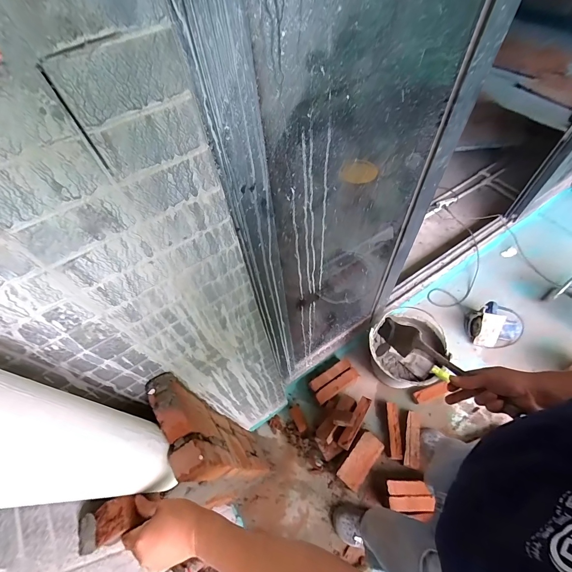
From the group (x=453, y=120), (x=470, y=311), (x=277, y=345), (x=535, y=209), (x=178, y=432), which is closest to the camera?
(x=178, y=432)

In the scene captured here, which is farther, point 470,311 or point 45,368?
point 470,311

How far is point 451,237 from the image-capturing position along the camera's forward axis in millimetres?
1864

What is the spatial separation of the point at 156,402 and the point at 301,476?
94.4cm

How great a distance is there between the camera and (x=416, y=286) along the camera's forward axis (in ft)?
5.28

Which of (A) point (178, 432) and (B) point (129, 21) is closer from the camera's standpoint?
(B) point (129, 21)

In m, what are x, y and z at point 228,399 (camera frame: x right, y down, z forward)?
(-0.169, 0.331, 0.860)

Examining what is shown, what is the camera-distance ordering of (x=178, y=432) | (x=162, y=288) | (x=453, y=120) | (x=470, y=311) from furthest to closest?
(x=470, y=311) > (x=453, y=120) > (x=178, y=432) > (x=162, y=288)

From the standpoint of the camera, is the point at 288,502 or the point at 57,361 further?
the point at 288,502

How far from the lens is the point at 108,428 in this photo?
35.9 centimetres

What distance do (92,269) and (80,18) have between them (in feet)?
0.72

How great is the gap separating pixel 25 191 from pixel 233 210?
0.26 m

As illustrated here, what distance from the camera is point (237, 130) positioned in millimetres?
382

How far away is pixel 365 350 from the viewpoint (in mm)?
1452

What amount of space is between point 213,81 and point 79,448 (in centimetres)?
42.9

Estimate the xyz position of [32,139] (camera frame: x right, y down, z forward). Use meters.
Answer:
(-0.191, -0.111, 0.222)

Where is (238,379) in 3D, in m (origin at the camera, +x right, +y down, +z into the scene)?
(-0.127, 0.254, 0.796)

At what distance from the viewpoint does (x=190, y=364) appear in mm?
595

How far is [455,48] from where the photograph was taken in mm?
530

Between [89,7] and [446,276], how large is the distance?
5.865ft

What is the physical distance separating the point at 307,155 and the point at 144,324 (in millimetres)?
377

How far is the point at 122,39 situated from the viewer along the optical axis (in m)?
0.21

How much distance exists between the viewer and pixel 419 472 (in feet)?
3.83
